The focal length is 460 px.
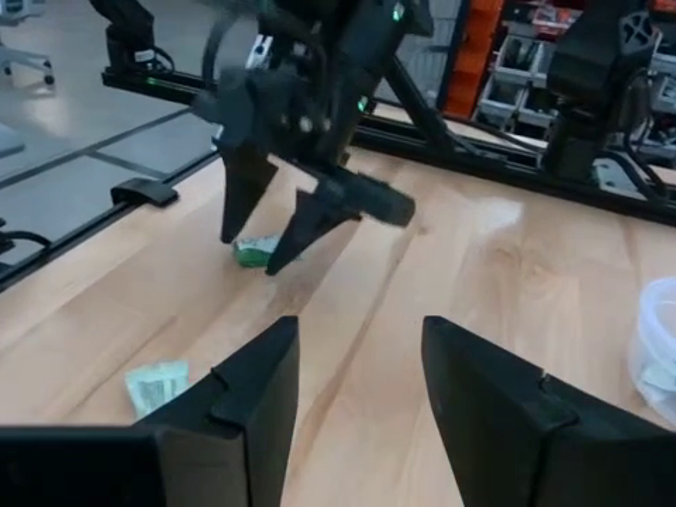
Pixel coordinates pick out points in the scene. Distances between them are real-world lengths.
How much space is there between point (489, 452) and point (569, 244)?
0.406 m

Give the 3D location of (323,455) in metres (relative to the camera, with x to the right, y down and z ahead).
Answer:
(-0.008, 0.102, 0.229)

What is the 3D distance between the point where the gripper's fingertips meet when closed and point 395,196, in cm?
17.9

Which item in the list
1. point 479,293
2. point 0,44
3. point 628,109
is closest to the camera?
point 479,293

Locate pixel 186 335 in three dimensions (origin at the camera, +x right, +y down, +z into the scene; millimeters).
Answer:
(-96, 52, 282)

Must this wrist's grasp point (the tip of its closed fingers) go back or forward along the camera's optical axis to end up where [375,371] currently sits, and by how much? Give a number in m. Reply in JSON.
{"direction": "forward", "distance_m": 0.169}

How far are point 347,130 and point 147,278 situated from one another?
17.6 centimetres

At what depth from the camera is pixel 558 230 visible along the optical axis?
1.482 ft

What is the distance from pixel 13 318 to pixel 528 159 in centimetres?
52.1

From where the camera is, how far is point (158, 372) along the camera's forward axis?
0.246 m

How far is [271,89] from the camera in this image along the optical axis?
0.248 meters

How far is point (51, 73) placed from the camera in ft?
9.322

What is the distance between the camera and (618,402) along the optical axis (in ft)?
0.927

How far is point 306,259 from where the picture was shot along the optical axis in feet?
1.189

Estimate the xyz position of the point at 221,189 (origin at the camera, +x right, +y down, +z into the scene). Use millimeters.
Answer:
(-115, -63, 442)

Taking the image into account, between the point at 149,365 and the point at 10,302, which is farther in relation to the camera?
the point at 10,302

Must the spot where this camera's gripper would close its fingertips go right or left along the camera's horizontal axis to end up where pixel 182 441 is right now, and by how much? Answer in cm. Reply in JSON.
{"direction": "left", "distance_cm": 1.8}

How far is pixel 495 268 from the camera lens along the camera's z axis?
384mm

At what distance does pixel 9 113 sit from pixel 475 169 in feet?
8.786

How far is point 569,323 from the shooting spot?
33.8 cm

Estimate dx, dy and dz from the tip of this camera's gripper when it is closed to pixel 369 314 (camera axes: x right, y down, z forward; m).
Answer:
(0.017, 0.023, 0.209)

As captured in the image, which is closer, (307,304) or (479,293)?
(307,304)

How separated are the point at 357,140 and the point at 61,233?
4.670 feet

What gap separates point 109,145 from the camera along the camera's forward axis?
2.169m

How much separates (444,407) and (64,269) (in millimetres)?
314

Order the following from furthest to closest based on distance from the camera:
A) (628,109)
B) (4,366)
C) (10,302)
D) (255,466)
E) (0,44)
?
(0,44) > (628,109) > (10,302) > (4,366) > (255,466)

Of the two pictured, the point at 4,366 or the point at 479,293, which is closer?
the point at 4,366
